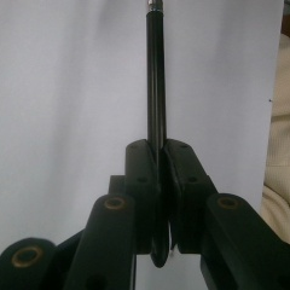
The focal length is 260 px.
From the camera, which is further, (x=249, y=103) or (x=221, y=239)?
(x=249, y=103)

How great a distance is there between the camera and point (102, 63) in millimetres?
184

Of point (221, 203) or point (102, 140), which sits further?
point (102, 140)

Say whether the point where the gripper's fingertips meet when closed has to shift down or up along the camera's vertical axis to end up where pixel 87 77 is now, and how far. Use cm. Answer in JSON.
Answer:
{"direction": "up", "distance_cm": 5.4}

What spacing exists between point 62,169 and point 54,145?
0.64 inches

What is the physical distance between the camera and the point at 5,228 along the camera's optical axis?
5.70 inches

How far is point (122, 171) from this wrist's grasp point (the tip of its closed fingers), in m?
0.056

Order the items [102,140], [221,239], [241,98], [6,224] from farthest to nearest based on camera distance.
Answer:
[241,98] > [102,140] > [6,224] > [221,239]

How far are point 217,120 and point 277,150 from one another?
0.139m

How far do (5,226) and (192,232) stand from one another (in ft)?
0.382

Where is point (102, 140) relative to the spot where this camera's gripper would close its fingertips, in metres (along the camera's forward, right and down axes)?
(0.056, -0.032, -0.010)

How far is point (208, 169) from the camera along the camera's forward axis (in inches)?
7.00

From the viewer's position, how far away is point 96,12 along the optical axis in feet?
0.638

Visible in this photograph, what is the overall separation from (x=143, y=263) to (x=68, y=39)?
158mm

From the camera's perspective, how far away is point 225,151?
184 millimetres

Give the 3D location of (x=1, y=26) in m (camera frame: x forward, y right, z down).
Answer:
(0.177, -0.100, -0.083)

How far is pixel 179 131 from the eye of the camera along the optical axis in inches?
7.15

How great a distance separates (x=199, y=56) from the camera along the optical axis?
201mm

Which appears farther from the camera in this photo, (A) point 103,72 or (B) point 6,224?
(A) point 103,72

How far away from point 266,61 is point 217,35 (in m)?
0.043

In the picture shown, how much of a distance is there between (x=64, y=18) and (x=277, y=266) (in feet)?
0.649

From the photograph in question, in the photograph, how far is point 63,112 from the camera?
16.9cm

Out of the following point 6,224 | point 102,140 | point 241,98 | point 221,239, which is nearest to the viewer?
point 221,239

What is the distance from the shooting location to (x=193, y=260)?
0.160 metres

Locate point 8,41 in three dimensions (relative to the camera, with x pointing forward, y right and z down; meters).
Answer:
(0.175, -0.094, -0.071)

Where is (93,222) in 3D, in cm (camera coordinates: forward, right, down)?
(6.3, -1.3, 1.9)

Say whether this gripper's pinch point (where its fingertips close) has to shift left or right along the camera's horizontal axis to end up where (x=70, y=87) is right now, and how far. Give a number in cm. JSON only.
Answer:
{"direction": "left", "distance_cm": 5.4}
